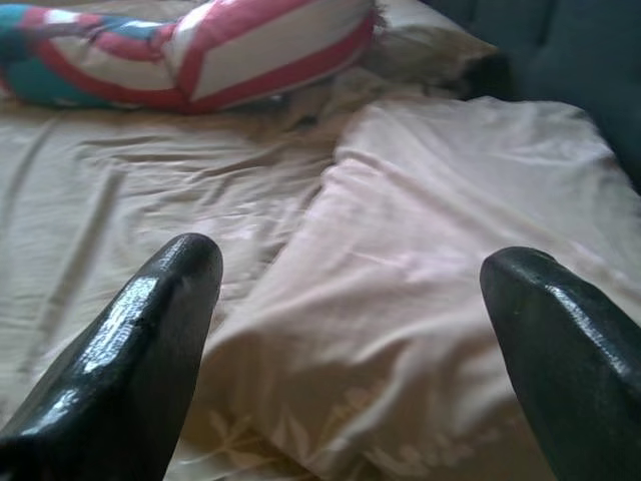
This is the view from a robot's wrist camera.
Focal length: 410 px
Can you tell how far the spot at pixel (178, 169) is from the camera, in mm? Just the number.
703
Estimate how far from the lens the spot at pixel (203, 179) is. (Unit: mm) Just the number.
679
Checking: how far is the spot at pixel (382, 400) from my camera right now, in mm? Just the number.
269
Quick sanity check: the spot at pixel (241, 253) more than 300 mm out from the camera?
Yes.
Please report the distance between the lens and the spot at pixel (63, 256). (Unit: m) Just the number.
0.513
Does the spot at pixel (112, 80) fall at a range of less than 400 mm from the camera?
No.
